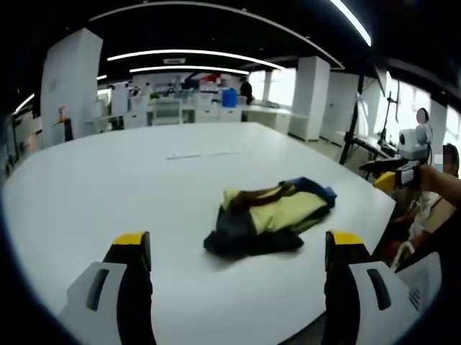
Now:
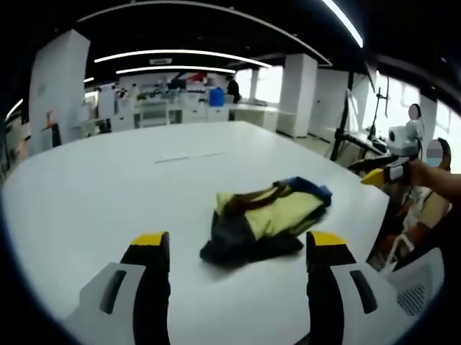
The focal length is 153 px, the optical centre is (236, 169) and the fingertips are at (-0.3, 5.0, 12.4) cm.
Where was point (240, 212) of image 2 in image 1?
[245, 208]
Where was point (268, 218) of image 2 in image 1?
[270, 214]
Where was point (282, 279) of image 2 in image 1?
[282, 274]
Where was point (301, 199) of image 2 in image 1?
[305, 199]
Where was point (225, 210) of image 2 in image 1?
[231, 205]
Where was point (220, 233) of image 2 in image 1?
[224, 226]
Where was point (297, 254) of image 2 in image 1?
[297, 251]
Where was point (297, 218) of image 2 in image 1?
[299, 216]
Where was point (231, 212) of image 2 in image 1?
[237, 207]
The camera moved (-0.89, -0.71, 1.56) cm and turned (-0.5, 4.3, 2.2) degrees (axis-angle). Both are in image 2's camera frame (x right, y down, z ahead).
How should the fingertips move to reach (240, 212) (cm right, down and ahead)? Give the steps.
Same point in image 1: (245, 208)
Lens distortion: small
Corrected for the turn = (245, 208) rotated by (0.5, -4.3, -2.2) degrees = (235, 206)
Parallax in y = 206 − 212 = -6 px, too small to triangulate
Depth by eye ≈ 27.4 cm
Right of the camera ≈ 0.8 cm
Down from the camera ≈ 8.0 cm
Offset = (right, down, depth) − fingertips = (0.8, 8.0, 27.4) − (-0.3, 5.0, 12.4) = (1.1, 3.0, 15.0) cm
Between the fingers? no
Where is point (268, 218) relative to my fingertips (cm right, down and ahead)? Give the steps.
Same point in image 1: (270, 214)
Lens distortion: small
Corrected for the turn = (270, 214) rotated by (0.5, -4.3, -2.2) degrees = (260, 211)
Parallax in x = 260 − 268 = -8 px, too small to triangulate
Depth by eye ≈ 24.7 cm
Right of the camera ≈ 5.4 cm
Down from the camera ≈ 8.4 cm
Offset = (right, down, depth) − fingertips = (5.4, 8.4, 24.7) − (-0.3, 5.0, 12.4) = (5.7, 3.4, 12.3) cm
Between the fingers? no
